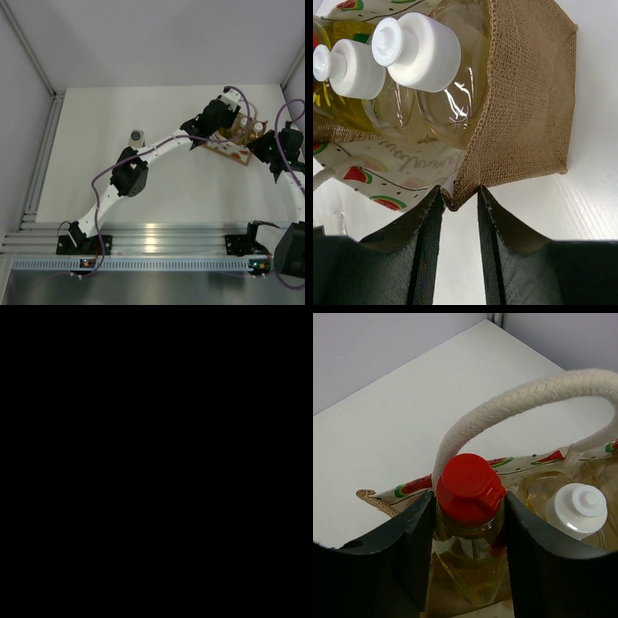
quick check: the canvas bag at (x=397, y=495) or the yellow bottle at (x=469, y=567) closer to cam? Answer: the yellow bottle
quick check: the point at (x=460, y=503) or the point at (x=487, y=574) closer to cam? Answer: the point at (x=460, y=503)
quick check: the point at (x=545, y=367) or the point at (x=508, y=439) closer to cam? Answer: the point at (x=508, y=439)
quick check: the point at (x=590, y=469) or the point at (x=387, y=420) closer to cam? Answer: the point at (x=590, y=469)
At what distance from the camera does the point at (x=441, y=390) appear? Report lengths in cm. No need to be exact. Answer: 43 centimeters
